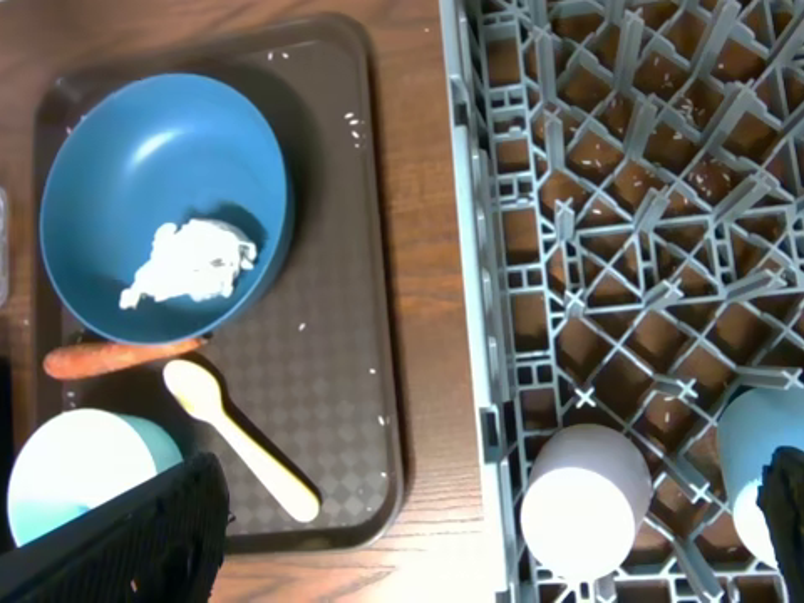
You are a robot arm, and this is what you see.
<question>Can you confirm the light blue cup at pixel [96, 451] lies to the right of the end effector?
a: No
b: Yes</question>
<answer>a</answer>
<question>Along the tool's pointing axis, how far past the tip is the light blue cup at pixel [96, 451]?
a: 43 in
b: 21 in
c: 10 in
d: 5 in</question>
<answer>c</answer>
